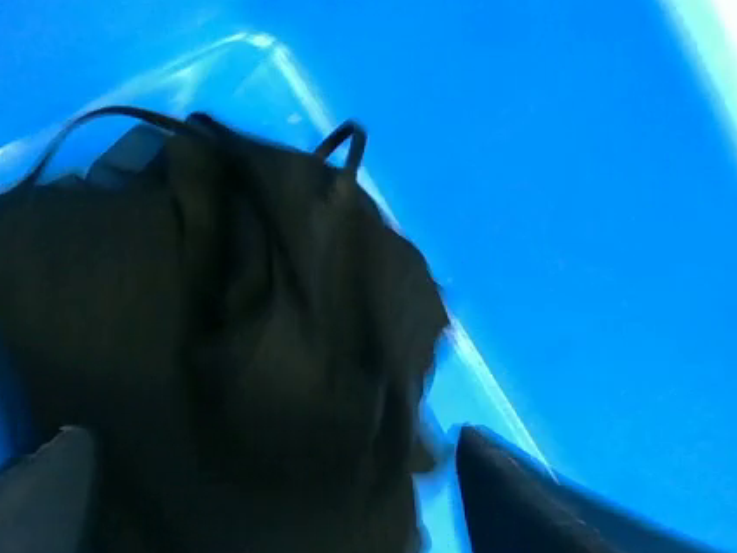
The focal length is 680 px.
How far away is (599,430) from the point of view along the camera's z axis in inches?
10.32

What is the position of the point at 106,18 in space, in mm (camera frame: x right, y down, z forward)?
(-72, -71, 185)

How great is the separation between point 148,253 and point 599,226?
136mm

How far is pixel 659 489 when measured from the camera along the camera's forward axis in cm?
25.9

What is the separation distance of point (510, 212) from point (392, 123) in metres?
0.05

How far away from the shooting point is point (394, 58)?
0.738ft

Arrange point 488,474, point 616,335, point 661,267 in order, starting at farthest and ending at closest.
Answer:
point 616,335, point 661,267, point 488,474

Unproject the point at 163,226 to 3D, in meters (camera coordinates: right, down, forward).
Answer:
(-0.049, -0.012, 0.160)

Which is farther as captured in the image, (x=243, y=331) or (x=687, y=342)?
(x=687, y=342)

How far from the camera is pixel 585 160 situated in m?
0.21

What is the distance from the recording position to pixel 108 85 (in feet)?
0.69

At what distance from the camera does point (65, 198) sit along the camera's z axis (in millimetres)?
156

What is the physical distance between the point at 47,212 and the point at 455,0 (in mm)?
128

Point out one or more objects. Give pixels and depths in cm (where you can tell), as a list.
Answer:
- blue tub [586,163]: 20.6 cm
- black garment [240,371]

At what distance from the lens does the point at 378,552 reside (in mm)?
167

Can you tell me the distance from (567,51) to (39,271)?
0.15 metres

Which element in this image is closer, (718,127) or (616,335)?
(718,127)

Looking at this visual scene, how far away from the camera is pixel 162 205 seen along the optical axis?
0.16 metres
